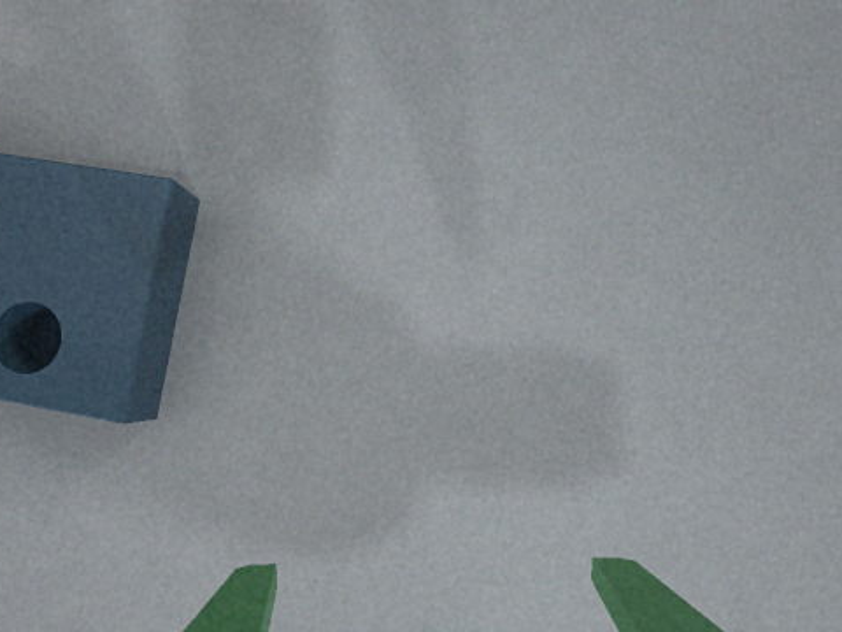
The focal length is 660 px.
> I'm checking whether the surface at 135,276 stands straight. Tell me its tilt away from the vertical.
90 degrees
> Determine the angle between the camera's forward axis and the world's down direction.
5 degrees
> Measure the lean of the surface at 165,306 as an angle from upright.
0 degrees
